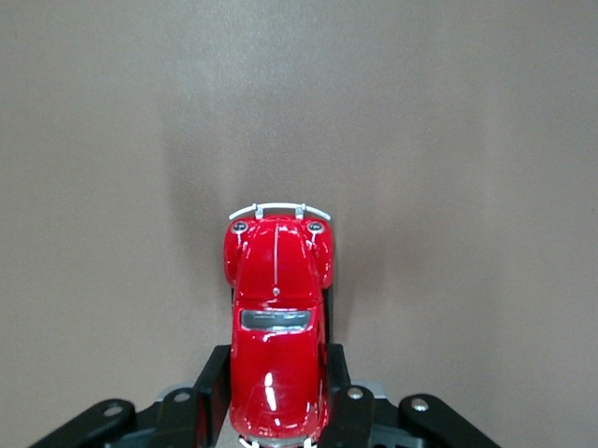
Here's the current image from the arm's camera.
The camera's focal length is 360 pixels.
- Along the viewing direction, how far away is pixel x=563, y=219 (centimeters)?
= 16.4
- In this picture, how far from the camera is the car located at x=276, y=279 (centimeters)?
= 13.5
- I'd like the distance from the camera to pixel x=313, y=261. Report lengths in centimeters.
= 14.0
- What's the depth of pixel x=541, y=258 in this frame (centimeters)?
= 16.7
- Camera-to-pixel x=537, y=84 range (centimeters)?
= 15.7
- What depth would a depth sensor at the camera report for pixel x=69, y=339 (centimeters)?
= 17.3
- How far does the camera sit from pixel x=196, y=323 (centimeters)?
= 17.2
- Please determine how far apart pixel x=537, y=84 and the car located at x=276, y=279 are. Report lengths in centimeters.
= 14.2
